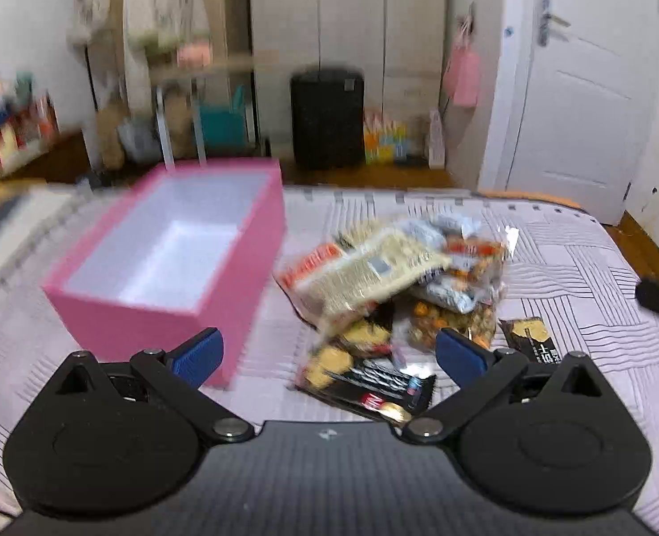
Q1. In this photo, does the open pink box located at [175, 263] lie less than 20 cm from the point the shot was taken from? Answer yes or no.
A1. No.

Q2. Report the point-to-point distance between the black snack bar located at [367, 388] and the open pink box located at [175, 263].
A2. 32.8 cm.

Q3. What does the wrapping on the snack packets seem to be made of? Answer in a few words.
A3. Thin, shiny plastic

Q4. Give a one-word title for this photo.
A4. Snacks

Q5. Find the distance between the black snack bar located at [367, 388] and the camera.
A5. 28.4 cm.

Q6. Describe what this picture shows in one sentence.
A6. A black gripper with blue fingertip pads faces a pile of packaged snacks beside an open pink box on a white patterned cover, with a cluttered room and a white door behind.

